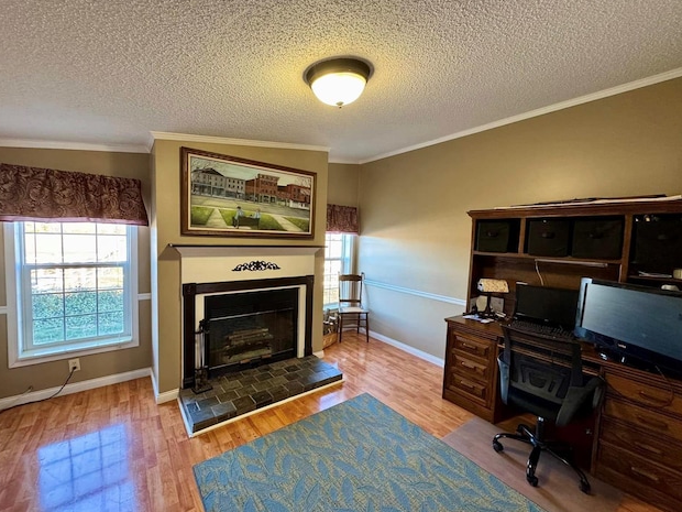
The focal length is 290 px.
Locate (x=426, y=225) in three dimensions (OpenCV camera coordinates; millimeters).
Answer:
(1075, -388, 3669)

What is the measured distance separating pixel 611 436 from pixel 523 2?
2.52 metres

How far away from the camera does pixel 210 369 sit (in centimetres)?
289

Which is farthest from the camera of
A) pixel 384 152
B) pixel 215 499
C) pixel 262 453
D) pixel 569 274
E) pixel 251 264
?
pixel 384 152

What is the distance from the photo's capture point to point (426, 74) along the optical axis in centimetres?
183

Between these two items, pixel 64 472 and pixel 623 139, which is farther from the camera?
pixel 623 139

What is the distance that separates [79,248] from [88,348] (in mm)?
988

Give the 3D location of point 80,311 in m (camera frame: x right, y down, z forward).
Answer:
(-2.59, 0.55, 2.86)

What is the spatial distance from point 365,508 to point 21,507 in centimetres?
197

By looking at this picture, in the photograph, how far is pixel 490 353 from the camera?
2461mm

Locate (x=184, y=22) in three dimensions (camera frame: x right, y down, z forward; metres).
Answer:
(-0.70, -1.03, 1.28)

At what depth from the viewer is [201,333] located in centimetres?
278

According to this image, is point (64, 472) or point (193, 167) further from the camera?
point (193, 167)

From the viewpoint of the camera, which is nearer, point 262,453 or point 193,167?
point 262,453

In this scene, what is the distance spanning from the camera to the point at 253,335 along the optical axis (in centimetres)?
317

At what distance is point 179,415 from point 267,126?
2671 mm

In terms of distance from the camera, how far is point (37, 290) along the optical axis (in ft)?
8.75

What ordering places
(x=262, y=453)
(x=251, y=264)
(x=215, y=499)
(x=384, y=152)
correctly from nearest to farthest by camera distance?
1. (x=215, y=499)
2. (x=262, y=453)
3. (x=251, y=264)
4. (x=384, y=152)

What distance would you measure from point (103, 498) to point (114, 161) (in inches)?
109

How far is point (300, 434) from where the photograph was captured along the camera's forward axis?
89.7 inches

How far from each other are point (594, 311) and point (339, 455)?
2100 millimetres

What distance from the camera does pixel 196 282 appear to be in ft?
9.01

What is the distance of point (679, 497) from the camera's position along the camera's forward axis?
1.64 meters
